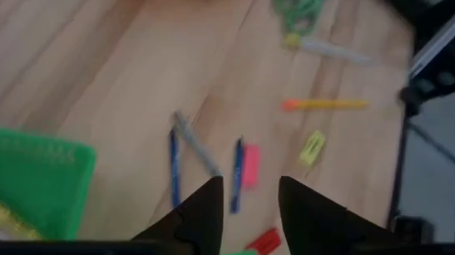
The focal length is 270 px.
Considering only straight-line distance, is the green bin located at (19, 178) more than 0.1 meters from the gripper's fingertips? yes
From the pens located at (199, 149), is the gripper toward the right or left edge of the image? right
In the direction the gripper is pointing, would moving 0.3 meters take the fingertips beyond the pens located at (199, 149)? yes
